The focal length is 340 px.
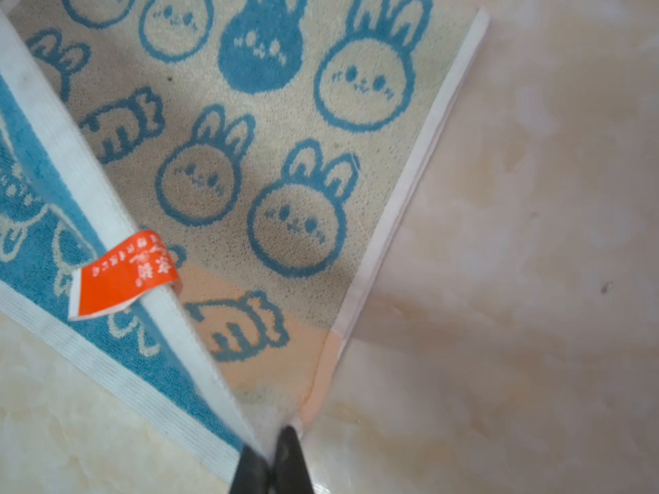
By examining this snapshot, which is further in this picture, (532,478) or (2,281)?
(2,281)

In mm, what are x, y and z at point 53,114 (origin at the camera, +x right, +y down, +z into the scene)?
(-96, -43, 104)

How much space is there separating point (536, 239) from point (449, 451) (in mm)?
95

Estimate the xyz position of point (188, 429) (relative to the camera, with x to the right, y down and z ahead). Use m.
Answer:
(-0.072, 0.087, 0.162)

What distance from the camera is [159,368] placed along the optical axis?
6.58 inches

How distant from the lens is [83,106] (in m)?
0.20

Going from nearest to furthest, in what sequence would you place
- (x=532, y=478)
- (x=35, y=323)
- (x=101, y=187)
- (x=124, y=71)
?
(x=101, y=187) → (x=532, y=478) → (x=35, y=323) → (x=124, y=71)

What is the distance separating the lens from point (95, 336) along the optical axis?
0.17 m

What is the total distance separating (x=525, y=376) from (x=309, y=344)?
9.2 cm

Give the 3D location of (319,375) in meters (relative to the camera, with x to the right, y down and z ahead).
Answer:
(-0.006, 0.057, 0.164)

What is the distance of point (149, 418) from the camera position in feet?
0.54

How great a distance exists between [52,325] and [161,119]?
0.13m

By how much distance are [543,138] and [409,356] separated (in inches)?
4.46

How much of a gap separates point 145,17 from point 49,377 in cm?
21.7

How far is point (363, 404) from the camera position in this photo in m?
0.16

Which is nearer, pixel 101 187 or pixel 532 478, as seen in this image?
pixel 101 187

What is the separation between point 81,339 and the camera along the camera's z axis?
0.567 feet

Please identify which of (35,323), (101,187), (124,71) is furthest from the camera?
(124,71)

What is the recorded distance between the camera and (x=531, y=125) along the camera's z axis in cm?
18.1

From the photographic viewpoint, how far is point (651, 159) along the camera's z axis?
0.17 m

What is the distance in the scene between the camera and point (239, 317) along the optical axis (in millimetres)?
168

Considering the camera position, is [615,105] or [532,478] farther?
[615,105]

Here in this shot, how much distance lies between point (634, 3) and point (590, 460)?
7.53 inches
